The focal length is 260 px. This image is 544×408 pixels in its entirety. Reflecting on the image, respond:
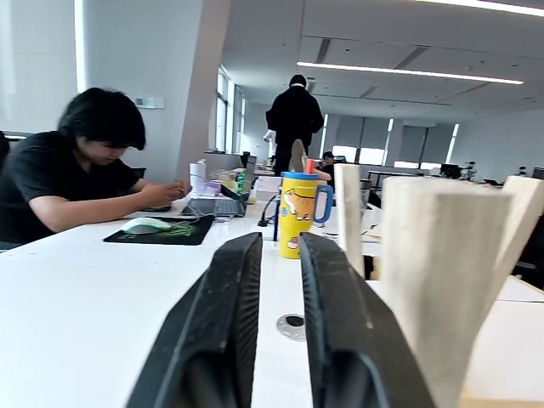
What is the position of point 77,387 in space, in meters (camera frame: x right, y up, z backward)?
(-0.195, -0.161, -0.250)

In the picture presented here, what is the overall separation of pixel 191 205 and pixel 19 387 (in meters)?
0.894

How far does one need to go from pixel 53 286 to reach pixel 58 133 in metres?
0.703

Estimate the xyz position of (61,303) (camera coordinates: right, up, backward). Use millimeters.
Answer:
(-318, -118, -379)

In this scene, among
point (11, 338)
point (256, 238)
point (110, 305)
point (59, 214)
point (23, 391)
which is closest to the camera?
point (256, 238)

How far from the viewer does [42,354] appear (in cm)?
28.4

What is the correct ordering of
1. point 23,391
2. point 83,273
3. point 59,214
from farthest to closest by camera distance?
point 59,214 > point 83,273 > point 23,391

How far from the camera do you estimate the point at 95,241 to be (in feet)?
2.069

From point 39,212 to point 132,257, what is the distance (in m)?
0.394

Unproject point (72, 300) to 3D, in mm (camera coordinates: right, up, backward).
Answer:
(-309, -117, -389)

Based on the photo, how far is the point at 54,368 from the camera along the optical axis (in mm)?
267

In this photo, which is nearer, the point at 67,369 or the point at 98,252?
the point at 67,369

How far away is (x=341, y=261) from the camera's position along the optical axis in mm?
71

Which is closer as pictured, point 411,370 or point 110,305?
point 411,370

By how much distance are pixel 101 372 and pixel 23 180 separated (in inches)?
31.75

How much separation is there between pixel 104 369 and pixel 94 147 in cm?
84.6

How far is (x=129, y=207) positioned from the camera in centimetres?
84.2

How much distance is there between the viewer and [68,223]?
72.0cm

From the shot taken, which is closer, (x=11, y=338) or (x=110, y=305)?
(x=11, y=338)

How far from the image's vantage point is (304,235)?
0.089 metres

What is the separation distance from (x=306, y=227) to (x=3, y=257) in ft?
2.046

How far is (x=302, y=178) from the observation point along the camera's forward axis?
0.585 m

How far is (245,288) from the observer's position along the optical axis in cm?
6.5
